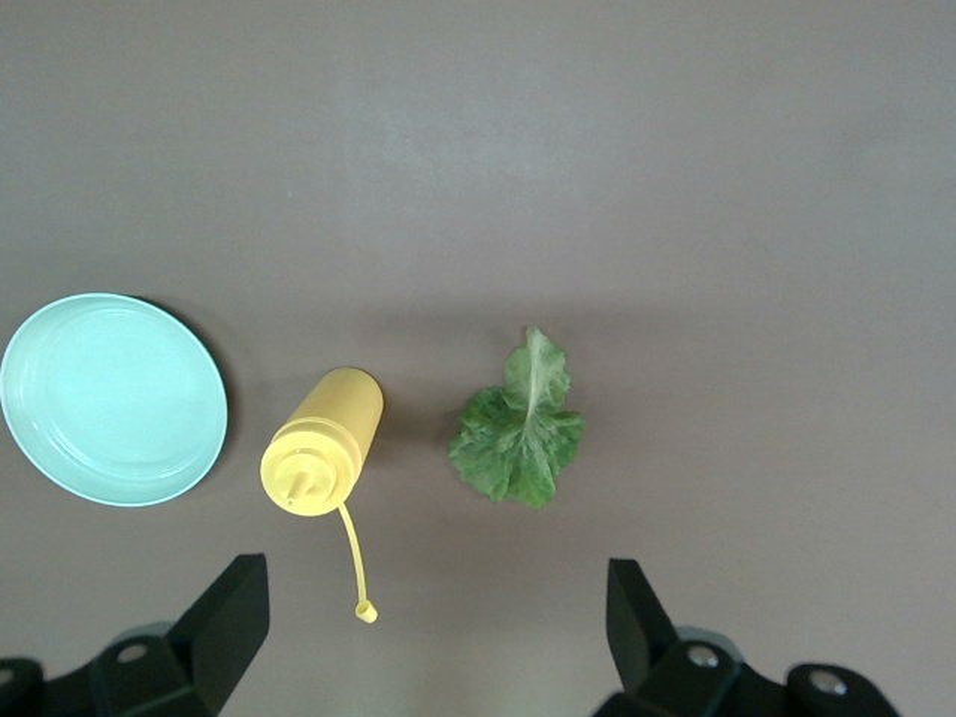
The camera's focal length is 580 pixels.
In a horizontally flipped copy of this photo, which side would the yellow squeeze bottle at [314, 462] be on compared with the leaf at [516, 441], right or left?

right

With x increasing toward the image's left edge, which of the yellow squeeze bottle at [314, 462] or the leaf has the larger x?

the yellow squeeze bottle

